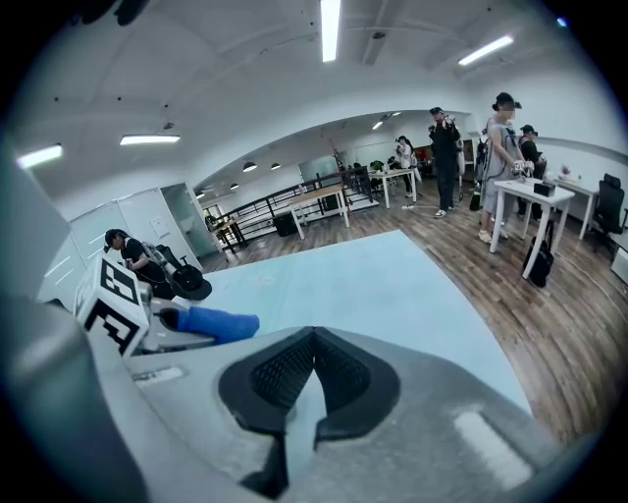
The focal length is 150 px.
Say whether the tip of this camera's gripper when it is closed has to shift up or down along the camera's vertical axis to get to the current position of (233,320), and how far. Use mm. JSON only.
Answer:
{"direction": "down", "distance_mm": 65}

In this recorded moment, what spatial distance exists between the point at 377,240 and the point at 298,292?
370 mm

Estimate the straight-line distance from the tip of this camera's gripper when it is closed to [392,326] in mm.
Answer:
251

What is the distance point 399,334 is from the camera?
249 millimetres

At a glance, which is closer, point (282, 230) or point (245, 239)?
point (282, 230)

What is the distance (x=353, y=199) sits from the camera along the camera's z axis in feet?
12.98

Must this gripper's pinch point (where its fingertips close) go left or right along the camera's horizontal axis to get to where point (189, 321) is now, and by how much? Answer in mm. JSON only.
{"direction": "left", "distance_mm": 173}

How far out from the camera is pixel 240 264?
2.72 meters

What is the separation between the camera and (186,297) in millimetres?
522

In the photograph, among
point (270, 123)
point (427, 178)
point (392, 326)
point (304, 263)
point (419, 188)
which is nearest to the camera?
point (392, 326)

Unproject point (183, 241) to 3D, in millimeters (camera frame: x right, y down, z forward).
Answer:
(-3110, -292, 2783)

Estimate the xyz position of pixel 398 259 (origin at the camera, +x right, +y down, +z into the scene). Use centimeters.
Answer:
(26.4, 2.0, 43.5)

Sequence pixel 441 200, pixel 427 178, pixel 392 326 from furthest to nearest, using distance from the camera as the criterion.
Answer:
pixel 427 178 > pixel 441 200 > pixel 392 326

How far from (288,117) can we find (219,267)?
145.96 inches

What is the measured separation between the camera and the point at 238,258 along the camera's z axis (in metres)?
3.03

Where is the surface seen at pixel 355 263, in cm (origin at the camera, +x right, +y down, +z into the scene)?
(13.3, 3.5, 48.6)

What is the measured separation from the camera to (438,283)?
1.009ft

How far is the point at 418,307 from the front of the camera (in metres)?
0.28

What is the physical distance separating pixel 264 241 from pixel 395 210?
3116 mm

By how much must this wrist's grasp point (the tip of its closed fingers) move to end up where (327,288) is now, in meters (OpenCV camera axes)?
(0.040, 0.050, 0.321)

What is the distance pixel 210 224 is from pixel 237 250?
957 mm

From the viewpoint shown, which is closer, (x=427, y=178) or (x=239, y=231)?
(x=239, y=231)

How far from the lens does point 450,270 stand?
3.747ft

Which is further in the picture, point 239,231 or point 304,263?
point 239,231

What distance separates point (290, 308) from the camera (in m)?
0.40

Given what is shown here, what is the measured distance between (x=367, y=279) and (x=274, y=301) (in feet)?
0.95

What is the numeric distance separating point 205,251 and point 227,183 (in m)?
2.49
